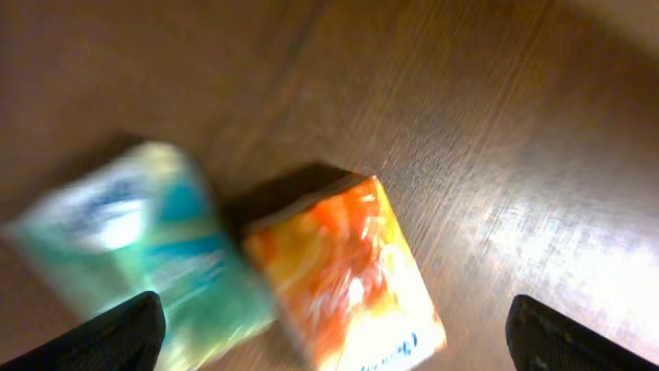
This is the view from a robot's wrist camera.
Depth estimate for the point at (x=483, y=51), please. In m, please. 0.148 metres
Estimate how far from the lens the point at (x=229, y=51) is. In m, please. 0.132 metres
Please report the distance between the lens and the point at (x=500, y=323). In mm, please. 163 millimetres
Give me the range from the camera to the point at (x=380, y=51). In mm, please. 141 millimetres
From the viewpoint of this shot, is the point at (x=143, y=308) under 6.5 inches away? yes
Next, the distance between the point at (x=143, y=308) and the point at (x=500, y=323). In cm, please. 15.0 centimetres
